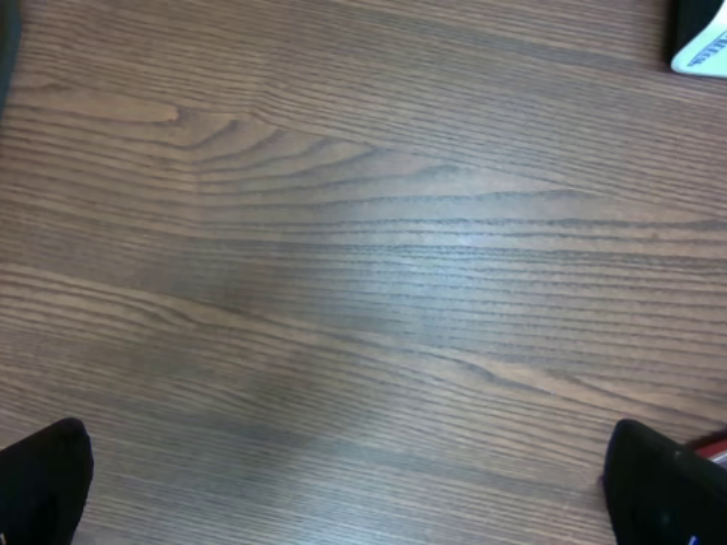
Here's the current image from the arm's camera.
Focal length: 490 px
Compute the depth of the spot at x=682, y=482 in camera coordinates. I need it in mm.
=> 73 mm.
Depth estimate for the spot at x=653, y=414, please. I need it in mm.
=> 330 mm.
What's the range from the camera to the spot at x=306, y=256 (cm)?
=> 31.9 cm.
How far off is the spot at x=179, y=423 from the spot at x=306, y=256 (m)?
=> 0.136 m.
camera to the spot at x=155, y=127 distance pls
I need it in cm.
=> 31.5 cm.
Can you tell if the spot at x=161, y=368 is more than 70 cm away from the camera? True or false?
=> False.
